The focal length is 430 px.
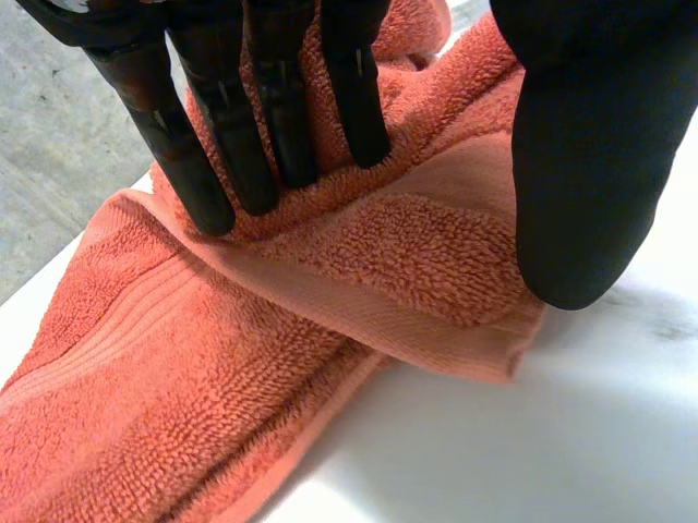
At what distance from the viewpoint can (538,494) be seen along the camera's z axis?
13.3cm

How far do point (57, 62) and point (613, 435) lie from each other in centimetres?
72.2

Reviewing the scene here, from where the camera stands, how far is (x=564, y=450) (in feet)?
0.458

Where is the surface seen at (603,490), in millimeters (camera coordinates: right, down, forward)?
(77, 68, 128)

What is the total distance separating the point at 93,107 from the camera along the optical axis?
1.972 feet

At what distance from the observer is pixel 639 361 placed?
151mm

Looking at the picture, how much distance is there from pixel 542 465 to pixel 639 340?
6.1cm

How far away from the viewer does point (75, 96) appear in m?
0.586

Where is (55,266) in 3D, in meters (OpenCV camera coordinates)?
(-0.379, 0.002, 0.545)

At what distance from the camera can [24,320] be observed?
0.456m

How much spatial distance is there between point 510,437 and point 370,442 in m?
0.051

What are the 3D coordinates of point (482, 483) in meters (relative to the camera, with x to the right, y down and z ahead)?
(0.044, 0.072, 0.140)

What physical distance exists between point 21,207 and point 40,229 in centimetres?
3.4

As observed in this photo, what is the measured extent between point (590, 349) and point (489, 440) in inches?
2.07

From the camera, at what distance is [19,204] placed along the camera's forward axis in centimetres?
54.9

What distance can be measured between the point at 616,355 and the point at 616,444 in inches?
1.31

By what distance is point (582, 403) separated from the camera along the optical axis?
0.148m

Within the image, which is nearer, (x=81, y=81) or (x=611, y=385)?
(x=611, y=385)

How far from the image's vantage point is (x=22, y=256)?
0.555 m

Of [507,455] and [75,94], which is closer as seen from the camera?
[507,455]

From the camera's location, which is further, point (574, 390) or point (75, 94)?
point (75, 94)
